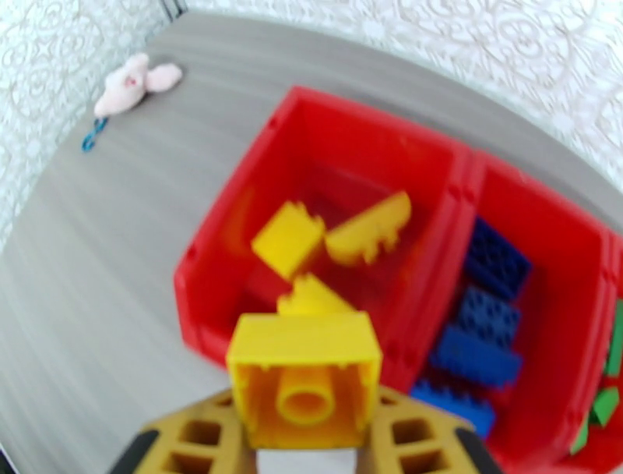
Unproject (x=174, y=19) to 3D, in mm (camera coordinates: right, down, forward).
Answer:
(-234, -379, 423)

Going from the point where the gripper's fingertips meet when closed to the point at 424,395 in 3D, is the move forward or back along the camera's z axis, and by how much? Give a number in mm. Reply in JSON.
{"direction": "forward", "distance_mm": 76}

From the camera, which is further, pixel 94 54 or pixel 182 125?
pixel 94 54

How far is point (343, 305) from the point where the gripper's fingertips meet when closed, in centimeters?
10.5

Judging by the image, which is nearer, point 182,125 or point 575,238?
point 575,238

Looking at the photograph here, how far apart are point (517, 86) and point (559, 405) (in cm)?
30.4

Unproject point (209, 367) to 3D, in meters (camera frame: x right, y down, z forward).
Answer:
(-0.075, 0.095, 0.220)

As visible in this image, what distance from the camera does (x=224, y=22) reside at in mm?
359

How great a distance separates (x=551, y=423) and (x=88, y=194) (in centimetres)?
44.1

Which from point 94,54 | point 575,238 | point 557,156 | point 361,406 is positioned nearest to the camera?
point 361,406

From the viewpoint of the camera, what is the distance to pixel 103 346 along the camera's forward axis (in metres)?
0.23

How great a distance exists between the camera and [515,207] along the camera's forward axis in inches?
6.92

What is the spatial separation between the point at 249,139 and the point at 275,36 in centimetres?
16.2

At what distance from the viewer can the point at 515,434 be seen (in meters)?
0.15

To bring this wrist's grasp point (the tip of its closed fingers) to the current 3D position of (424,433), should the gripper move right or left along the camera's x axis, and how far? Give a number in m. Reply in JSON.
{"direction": "right", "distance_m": 0.026}

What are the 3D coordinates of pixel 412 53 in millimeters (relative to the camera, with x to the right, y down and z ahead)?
(119, -214, 317)

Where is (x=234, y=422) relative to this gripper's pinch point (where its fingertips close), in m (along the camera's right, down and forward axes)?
(-0.020, -0.005, -0.022)

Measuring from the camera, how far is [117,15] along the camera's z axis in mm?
340

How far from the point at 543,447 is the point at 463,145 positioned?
18.5cm

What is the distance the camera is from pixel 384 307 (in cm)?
21.7

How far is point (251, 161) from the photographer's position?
179 millimetres

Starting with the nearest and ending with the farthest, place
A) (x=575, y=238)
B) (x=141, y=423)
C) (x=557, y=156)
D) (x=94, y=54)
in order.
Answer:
(x=575, y=238), (x=141, y=423), (x=557, y=156), (x=94, y=54)

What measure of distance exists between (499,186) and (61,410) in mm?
422

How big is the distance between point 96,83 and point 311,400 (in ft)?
1.79

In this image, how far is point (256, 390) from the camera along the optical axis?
0.07m

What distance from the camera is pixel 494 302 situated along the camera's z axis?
0.19m

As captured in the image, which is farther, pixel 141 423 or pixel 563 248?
pixel 141 423
